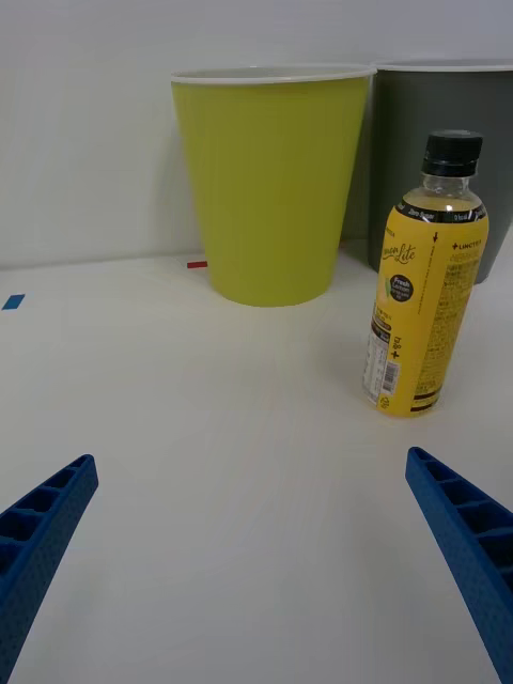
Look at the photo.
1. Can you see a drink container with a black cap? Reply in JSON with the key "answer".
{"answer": "yes"}
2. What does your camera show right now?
A yellow drink bottle stands on a white surface near a lime green bin and a dark gray bin, with blue gripper fingers at the bottom edges of the view.
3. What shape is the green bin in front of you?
It is a round bin that tapers towards its base.
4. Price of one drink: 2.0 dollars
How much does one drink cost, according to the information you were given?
2.0 dollars
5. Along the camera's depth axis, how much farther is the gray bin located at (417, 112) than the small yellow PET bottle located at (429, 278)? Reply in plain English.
Depth-wise, the gray bin located at (417, 112) exceeds the small yellow PET bottle located at (429, 278) by 5.5in.
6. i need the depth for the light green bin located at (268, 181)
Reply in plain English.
From the lens, the light green bin located at (268, 181) is about 15.4in away.
